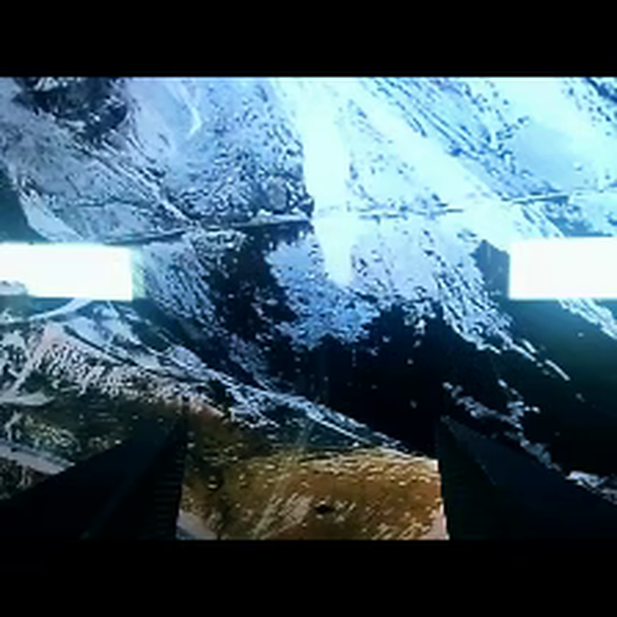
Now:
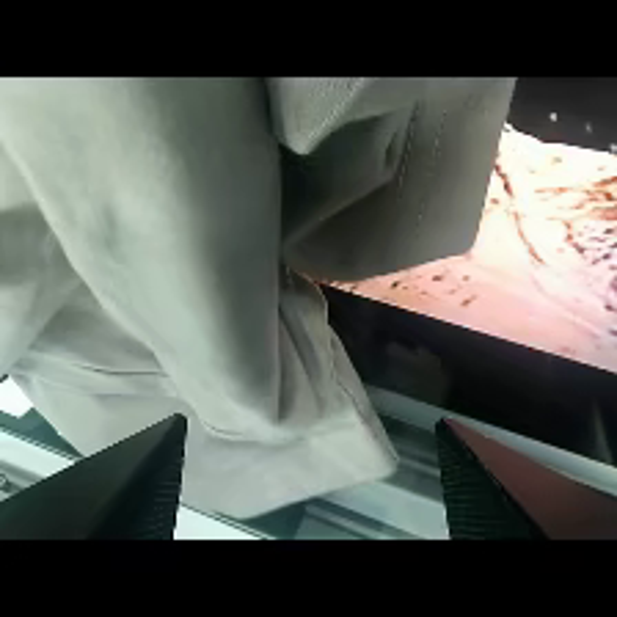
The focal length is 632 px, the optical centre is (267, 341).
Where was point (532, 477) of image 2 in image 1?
on the gripper
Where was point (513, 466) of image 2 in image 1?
on the gripper
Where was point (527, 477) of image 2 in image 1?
on the gripper
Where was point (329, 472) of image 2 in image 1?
out of view
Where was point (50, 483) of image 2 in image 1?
on the gripper
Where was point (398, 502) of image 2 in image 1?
out of view
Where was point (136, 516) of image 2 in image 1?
on the gripper
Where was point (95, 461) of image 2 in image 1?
on the gripper
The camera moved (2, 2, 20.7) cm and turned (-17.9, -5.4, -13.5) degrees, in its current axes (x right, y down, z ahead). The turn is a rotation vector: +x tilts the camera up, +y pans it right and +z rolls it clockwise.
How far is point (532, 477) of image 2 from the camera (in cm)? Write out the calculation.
In image 1: it moves with the camera, so can't triangulate
Depth ≈ 12.6 cm
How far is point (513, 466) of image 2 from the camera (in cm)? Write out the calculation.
In image 1: it moves with the camera, so can't triangulate
Depth ≈ 13.3 cm
